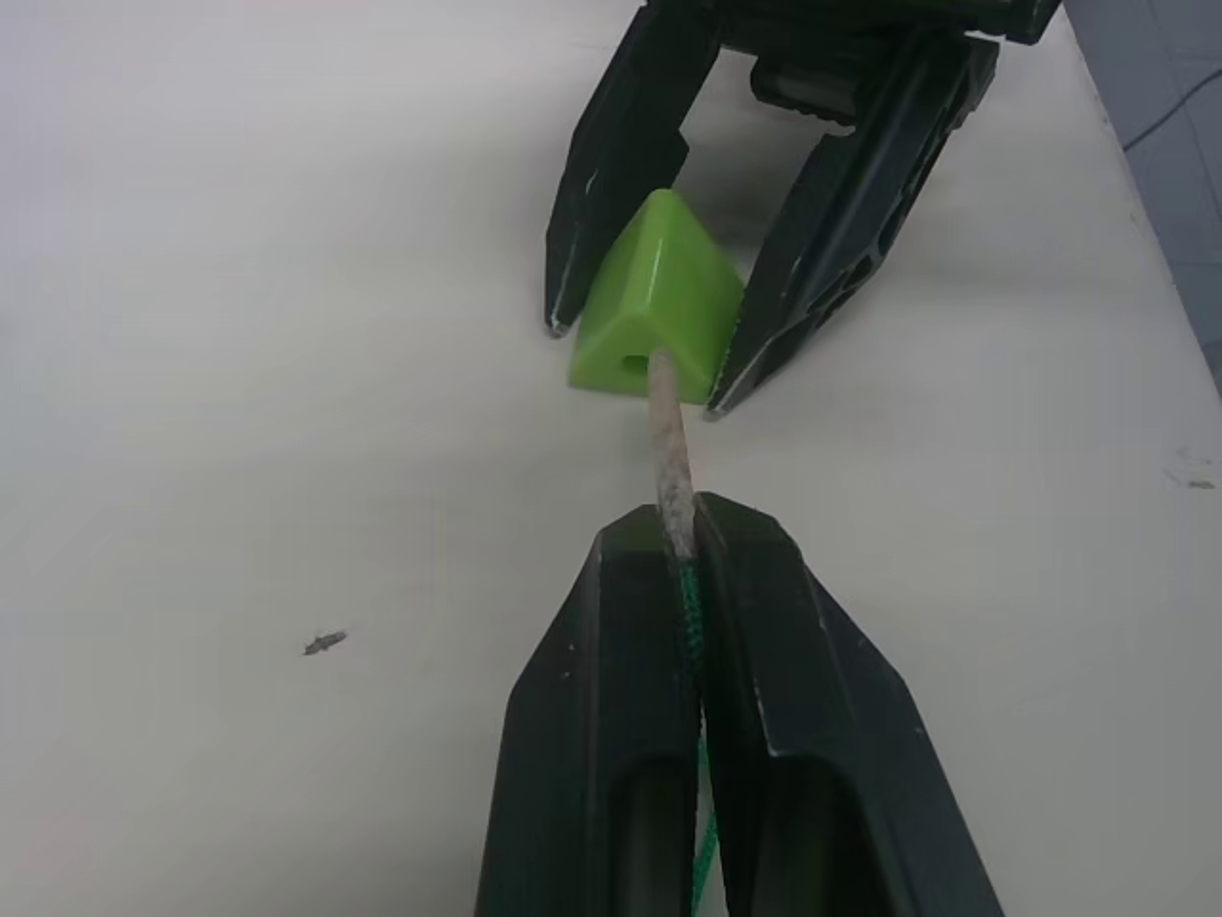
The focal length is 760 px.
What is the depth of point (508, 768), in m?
0.062
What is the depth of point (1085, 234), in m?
0.166
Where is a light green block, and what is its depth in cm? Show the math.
Pixel: (669, 291)
Edge pixels: (631, 394), (694, 218)
Size in the image = sqrt((694 - 631)^2 + (394 - 218)^2) = 187 px
Physical size: about 3.6 cm
Depth = focal length * physical size / size in the image = 760 * 3.6 / 187 = 14.6 cm
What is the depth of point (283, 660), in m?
0.131
